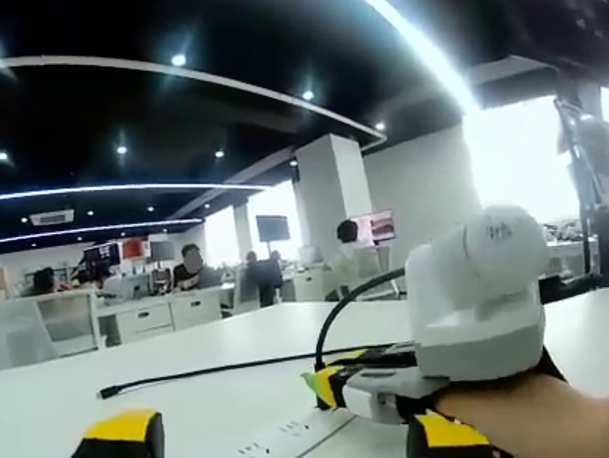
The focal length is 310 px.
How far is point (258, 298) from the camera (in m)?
2.380
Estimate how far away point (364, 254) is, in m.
3.015
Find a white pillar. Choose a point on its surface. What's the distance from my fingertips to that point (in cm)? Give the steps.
Where the fingertips would meet: at (272, 388), depth ≈ 12.4 cm
White pillar: at (333, 192), depth ≈ 422.9 cm
Forward = object depth − fingertip depth = 422.9 − 12.4 = 410.5 cm
Right of the fingertips ≈ 76.3 cm
Down from the fingertips ≈ -111.1 cm
Straight-line distance = √(forward² + right² + down²) = √(410.5² + 76.3² + (-111.1)²) = 432.1 cm
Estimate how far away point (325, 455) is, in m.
0.191
